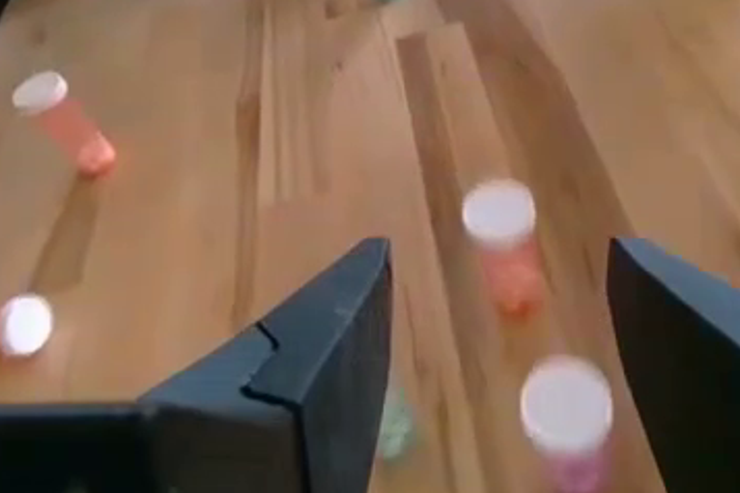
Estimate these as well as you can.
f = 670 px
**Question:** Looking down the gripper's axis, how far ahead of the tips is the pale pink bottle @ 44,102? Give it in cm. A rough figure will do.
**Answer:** It's 24 cm.

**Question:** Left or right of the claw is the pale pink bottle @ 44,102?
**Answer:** My answer: left.

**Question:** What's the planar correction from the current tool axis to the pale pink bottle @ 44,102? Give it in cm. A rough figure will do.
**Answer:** The gripper should go 22 cm left and 4 cm down.

